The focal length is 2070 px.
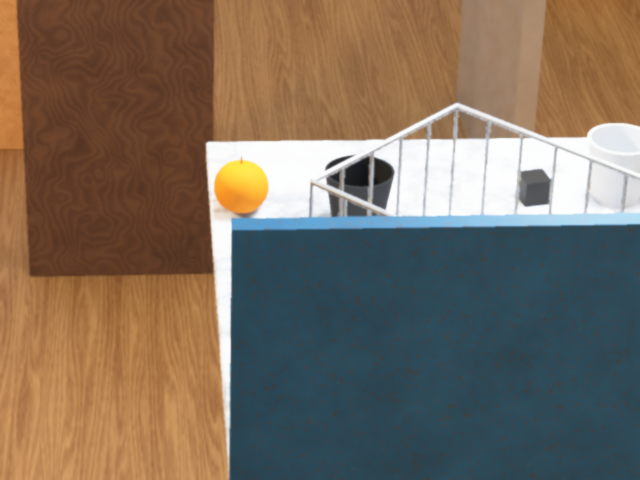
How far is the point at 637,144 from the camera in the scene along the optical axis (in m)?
2.591

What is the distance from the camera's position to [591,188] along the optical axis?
2592 mm

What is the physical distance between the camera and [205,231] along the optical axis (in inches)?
162.79

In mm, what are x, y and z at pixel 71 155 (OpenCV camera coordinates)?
(-484, -165, 4026)

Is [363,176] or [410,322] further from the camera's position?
[363,176]

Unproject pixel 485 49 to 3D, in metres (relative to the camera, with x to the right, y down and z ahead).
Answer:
(0.359, -0.414, 4.485)

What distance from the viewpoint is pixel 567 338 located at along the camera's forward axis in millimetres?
1775

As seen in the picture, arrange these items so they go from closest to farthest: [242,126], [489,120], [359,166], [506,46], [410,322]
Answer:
[410,322] < [489,120] < [359,166] < [506,46] < [242,126]

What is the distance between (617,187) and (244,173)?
46.3cm

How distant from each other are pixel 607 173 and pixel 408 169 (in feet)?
0.862

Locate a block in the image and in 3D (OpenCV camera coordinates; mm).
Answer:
(534, 187), at (266, -65, 2560)

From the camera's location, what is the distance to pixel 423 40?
5.207 metres

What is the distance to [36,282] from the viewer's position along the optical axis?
13.585 feet

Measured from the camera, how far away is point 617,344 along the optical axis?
5.847 ft

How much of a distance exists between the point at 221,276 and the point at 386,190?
226mm

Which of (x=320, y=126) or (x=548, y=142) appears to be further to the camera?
(x=320, y=126)

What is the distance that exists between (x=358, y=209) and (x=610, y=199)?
0.333 metres

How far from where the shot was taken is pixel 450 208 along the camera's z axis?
2.418 meters
